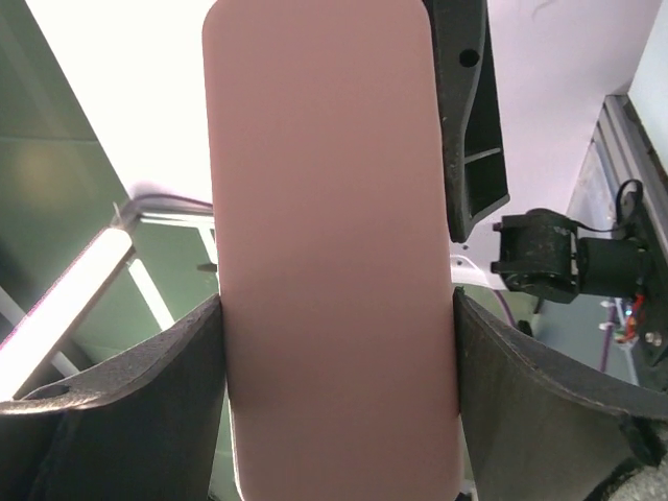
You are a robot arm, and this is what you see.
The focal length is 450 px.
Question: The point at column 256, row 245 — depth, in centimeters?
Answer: 12.1

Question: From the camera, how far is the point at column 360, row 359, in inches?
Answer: 4.7

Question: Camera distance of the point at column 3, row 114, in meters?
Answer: 1.242

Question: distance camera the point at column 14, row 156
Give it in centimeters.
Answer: 135.2

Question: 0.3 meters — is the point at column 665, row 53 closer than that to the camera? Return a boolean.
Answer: false

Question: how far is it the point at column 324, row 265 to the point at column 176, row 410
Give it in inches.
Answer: 1.9

